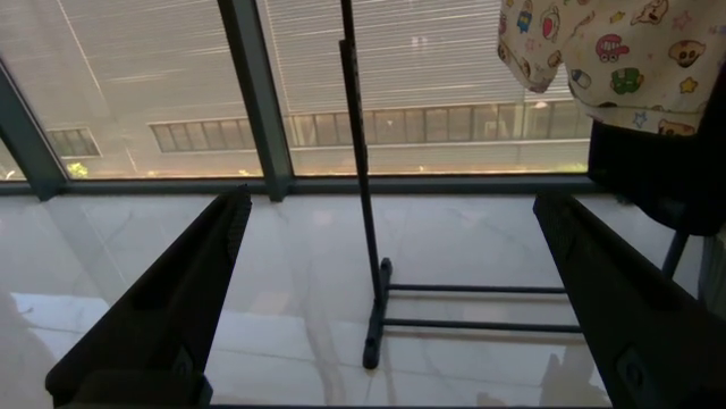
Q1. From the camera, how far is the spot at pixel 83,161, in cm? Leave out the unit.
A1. 202.9

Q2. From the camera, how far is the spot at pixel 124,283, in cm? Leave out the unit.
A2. 130.9

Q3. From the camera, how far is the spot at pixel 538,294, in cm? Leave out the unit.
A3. 108.6

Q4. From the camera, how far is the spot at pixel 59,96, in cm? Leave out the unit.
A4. 181.2

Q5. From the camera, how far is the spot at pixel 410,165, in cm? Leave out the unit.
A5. 171.5

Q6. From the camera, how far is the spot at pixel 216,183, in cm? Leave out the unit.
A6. 185.5

